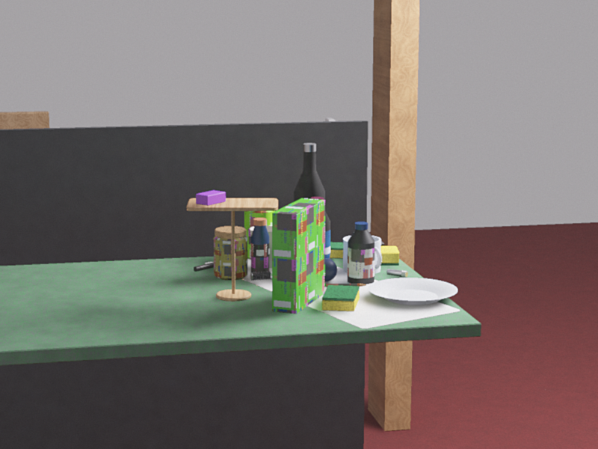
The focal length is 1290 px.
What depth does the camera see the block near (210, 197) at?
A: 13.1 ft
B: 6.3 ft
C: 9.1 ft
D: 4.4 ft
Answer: C: 9.1 ft
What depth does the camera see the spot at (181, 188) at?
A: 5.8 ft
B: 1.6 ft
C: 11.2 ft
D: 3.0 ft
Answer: C: 11.2 ft
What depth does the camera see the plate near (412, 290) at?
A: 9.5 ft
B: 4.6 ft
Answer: A: 9.5 ft
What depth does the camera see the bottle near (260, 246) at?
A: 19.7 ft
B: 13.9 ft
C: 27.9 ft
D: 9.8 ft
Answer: D: 9.8 ft
